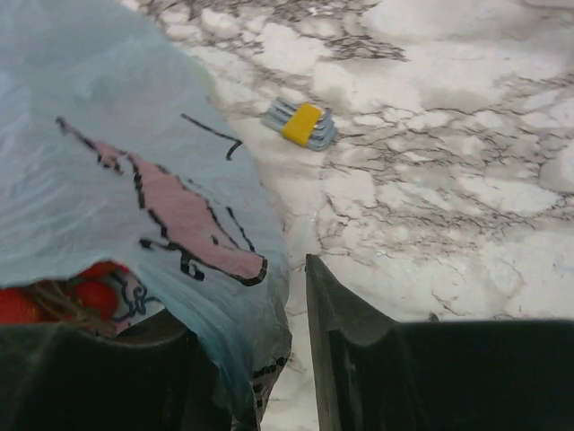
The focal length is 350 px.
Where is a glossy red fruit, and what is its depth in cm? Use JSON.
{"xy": [96, 295], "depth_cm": 26.3}
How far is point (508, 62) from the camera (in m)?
0.286
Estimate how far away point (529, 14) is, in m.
0.288
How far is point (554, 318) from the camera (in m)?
0.264
